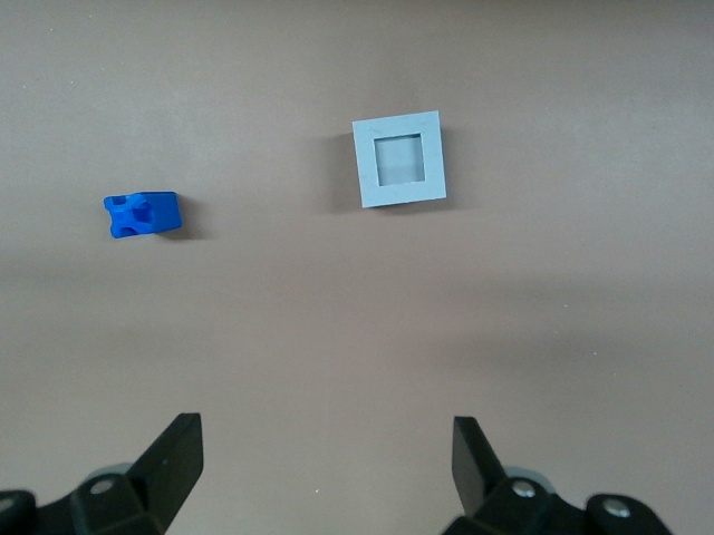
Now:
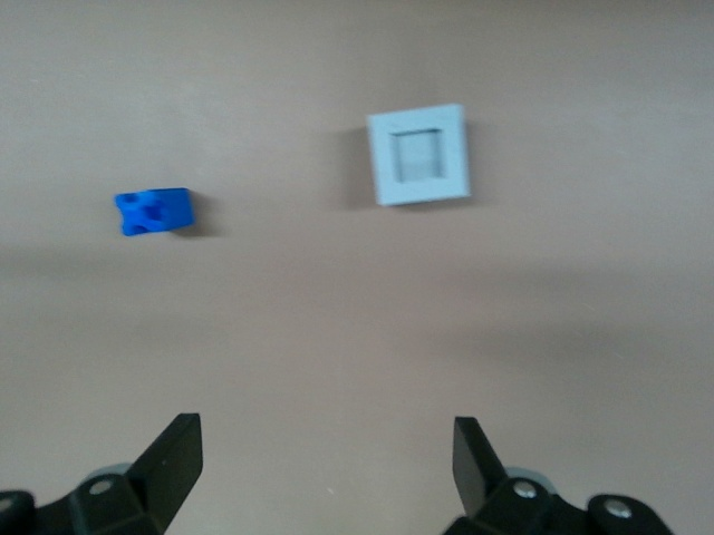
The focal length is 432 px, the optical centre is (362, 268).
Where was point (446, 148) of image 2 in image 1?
[427, 153]
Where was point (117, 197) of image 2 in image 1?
[106, 200]
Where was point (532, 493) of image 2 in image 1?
on the gripper
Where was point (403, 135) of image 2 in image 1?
[385, 140]
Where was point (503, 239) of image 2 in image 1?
[483, 240]
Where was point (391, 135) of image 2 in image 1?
[374, 140]
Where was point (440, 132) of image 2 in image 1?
[420, 137]
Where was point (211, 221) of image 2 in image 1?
[199, 224]
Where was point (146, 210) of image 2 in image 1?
[135, 212]
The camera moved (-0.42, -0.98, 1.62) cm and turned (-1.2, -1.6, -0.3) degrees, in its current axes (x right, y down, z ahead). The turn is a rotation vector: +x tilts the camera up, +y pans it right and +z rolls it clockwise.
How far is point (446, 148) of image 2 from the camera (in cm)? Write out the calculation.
Same point in image 1: (427, 153)
Lens distortion: small
With the camera's turn undone = (427, 153) rotated by (1.2, 1.6, 0.3) degrees = (440, 143)
Disparity in x = 440 - 446 = -6 px, too small to triangulate
Depth by eye ≈ 43.3 cm
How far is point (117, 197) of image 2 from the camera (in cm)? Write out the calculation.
Same point in image 1: (106, 200)
Lens distortion: small
With the camera's turn undone = (106, 200) rotated by (1.2, 1.6, 0.3) degrees = (122, 191)
Disparity in y = 191 - 197 = -6 px, too small to triangulate
Depth by eye ≈ 45.3 cm
